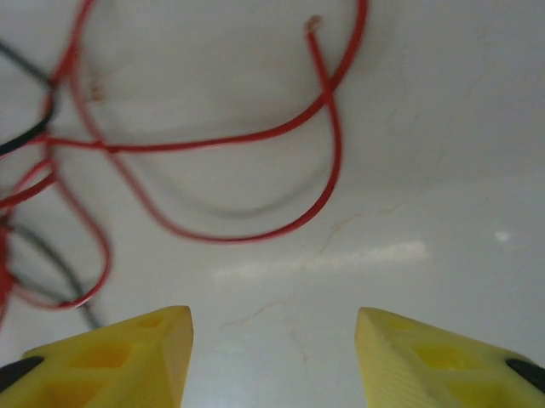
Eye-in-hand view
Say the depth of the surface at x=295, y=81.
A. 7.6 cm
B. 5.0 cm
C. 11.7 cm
C.
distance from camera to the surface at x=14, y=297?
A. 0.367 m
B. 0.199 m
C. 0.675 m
B.
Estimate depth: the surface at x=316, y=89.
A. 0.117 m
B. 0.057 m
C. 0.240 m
A.
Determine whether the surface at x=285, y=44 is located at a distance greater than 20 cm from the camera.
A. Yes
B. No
B.
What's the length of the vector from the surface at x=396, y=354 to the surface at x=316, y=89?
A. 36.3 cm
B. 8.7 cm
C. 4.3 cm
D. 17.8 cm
B.
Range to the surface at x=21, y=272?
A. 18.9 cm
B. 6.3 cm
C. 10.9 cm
A.
